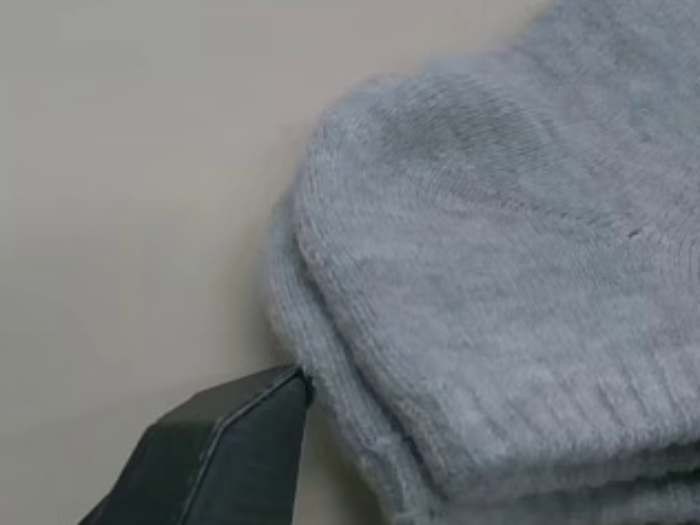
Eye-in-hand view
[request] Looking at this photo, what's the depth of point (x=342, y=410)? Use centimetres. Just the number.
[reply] 9.7
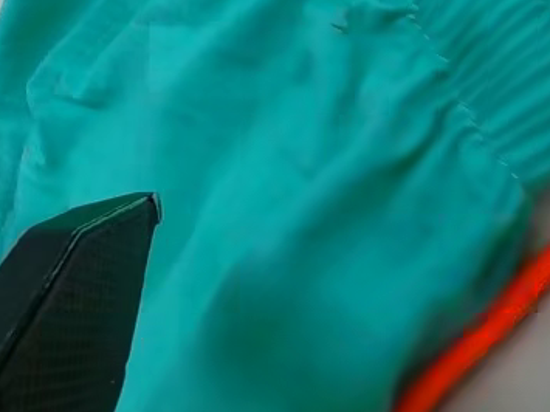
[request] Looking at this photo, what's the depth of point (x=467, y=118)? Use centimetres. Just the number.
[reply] 9.7
